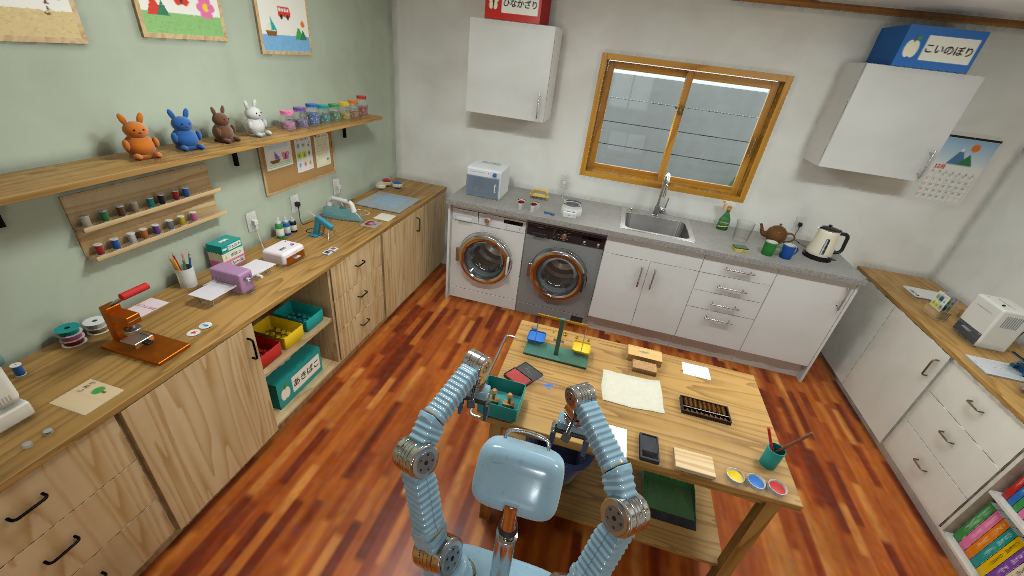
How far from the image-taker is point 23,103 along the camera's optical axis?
135.3 centimetres

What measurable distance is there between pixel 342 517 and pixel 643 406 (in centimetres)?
146.0

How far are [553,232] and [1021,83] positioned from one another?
2.95 metres

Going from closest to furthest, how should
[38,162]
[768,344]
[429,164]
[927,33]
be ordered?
[38,162], [927,33], [768,344], [429,164]

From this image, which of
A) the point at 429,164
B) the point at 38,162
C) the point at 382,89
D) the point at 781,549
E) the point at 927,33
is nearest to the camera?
the point at 38,162

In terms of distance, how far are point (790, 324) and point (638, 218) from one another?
1.33 metres

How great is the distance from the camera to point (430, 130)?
11.673 feet

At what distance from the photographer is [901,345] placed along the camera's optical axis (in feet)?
8.50

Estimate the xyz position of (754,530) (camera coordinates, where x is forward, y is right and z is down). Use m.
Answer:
(1.558, 0.915, 0.915)

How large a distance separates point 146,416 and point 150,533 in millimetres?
519

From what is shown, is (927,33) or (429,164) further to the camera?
(429,164)

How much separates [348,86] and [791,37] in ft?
9.75

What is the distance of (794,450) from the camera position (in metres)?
2.56

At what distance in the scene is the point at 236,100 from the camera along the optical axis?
6.861 ft

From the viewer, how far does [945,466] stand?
84.28 inches

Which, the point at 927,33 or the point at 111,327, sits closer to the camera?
the point at 111,327

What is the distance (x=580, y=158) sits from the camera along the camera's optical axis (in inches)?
131.97

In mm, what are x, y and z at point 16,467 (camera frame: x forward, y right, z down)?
(1148, -1377, 499)

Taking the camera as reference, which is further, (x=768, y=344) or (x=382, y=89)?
(x=382, y=89)

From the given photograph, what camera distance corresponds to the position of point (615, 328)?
134.32 inches

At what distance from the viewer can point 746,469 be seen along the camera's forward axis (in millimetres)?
1511

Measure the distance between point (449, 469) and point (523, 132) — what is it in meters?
2.56

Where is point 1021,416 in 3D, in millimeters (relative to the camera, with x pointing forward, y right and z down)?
(1834, 2262, 570)
